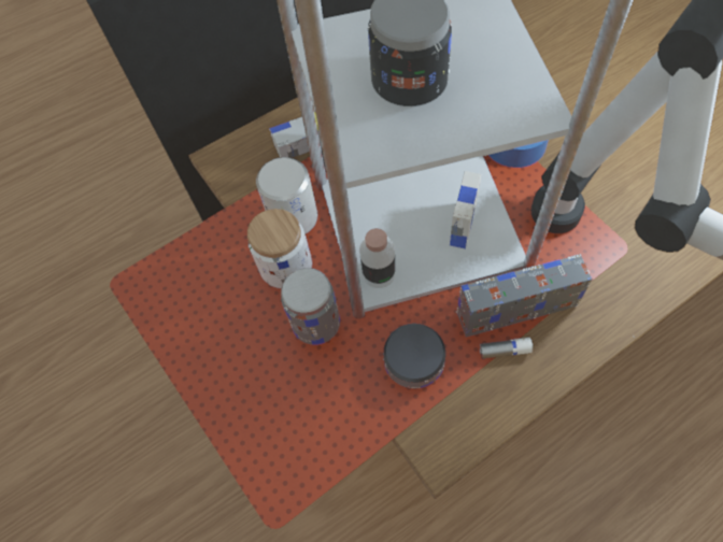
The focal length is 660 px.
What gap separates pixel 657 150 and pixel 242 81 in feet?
2.570

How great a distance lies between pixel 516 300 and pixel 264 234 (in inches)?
13.79

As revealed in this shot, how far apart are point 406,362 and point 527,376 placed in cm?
17.3

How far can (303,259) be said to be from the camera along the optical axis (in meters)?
0.942

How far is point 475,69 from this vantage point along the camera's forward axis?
28.76 inches

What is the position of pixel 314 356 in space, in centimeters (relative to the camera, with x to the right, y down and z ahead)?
(-6.5, 12.0, 93.0)

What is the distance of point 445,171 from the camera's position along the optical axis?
3.438 feet

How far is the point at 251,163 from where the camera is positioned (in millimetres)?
1095

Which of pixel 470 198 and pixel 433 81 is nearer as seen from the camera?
pixel 433 81

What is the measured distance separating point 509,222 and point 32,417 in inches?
53.08

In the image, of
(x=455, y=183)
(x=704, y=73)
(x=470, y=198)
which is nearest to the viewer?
(x=704, y=73)

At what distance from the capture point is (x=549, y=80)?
0.718 m

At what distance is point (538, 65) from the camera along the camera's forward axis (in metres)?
0.729

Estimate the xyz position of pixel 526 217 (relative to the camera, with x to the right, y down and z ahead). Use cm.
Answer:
(25.8, -8.3, 101.3)

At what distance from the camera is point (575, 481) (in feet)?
5.093

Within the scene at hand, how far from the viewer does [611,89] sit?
1.124 meters

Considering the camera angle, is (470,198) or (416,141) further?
(470,198)

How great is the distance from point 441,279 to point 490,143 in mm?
314

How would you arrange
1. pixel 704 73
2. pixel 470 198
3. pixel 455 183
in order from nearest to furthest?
pixel 704 73, pixel 470 198, pixel 455 183

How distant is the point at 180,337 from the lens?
3.140 ft

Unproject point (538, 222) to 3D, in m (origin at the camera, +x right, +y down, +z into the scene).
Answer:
(0.232, -0.064, 0.852)

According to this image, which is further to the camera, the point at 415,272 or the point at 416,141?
the point at 415,272

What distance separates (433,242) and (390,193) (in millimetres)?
111
